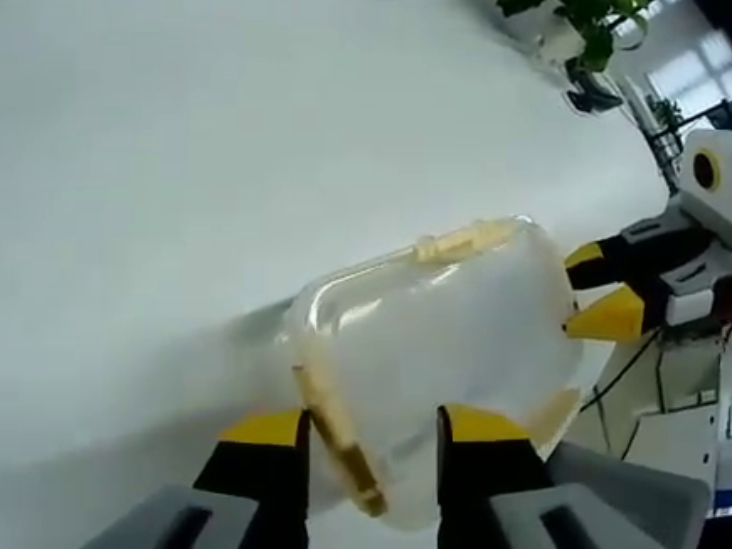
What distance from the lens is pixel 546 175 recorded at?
0.39 metres

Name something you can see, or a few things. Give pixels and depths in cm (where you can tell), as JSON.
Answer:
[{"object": "clear container", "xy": [433, 342]}, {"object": "yellow latch", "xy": [340, 435], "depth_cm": 11.2}, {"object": "table", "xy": [113, 140], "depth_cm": 15.3}]

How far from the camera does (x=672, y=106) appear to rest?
2449mm

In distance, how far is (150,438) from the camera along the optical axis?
132 mm

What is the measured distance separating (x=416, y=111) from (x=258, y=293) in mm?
213

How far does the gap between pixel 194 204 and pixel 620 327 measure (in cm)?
24.8

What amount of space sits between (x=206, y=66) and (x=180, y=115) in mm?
47

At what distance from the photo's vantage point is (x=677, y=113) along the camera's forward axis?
90.85 inches

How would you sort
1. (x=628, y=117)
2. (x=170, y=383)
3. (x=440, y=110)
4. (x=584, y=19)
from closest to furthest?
(x=170, y=383), (x=440, y=110), (x=584, y=19), (x=628, y=117)

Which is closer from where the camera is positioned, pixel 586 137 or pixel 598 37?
pixel 598 37

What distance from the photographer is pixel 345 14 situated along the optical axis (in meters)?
0.28

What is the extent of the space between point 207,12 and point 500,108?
13.44 inches

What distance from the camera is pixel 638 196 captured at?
0.69 m

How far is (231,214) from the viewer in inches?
7.24

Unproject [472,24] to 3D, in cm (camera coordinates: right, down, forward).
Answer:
(16.0, -38.3, 43.3)

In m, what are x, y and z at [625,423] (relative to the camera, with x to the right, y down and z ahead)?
(1.943, 1.204, 2.023)

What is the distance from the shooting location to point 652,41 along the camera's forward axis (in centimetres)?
258.1

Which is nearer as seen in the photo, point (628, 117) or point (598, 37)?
point (598, 37)
